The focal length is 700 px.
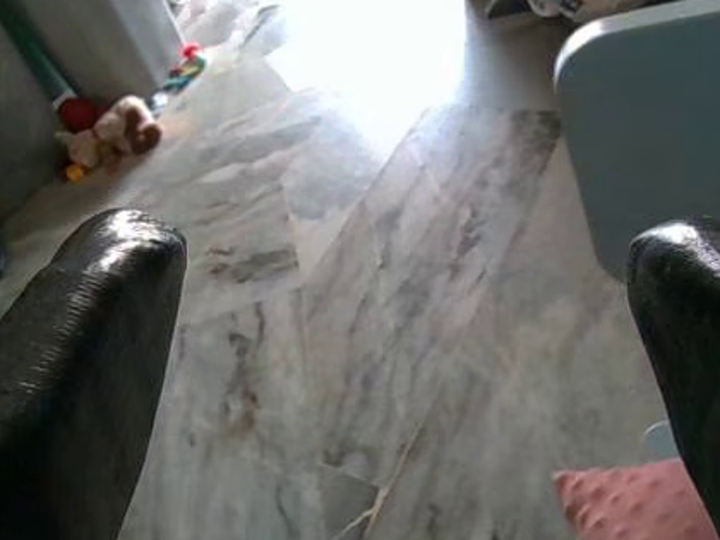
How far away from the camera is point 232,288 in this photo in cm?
125.8

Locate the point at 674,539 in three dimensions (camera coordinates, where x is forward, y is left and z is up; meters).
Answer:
(0.459, -0.203, -0.173)

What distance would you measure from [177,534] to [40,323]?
102.7cm

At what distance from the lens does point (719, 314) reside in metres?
0.076

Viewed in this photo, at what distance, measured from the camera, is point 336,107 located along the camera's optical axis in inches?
59.18

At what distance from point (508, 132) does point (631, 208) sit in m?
0.906

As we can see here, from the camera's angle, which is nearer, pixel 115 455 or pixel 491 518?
pixel 115 455

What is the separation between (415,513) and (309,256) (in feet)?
1.635

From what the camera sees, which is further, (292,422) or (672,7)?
(292,422)

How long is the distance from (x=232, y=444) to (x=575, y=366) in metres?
0.513

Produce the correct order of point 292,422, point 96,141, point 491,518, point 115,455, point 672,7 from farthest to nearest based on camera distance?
point 96,141 > point 292,422 > point 491,518 > point 672,7 > point 115,455

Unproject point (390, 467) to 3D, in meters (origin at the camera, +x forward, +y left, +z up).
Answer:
(0.970, -0.043, -0.268)

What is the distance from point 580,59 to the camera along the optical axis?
371mm

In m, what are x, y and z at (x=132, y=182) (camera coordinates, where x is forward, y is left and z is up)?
(1.554, 0.508, 0.195)

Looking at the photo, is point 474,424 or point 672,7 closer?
point 672,7

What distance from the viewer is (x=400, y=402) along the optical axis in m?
1.022

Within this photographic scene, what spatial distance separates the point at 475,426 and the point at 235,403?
378 mm

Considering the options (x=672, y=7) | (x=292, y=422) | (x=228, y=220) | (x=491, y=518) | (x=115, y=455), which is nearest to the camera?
(x=115, y=455)

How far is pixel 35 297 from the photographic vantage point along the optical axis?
7.5cm

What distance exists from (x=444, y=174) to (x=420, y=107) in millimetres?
215

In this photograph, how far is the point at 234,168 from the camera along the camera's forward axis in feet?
4.847

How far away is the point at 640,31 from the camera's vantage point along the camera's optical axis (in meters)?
0.352

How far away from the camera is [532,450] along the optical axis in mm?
925
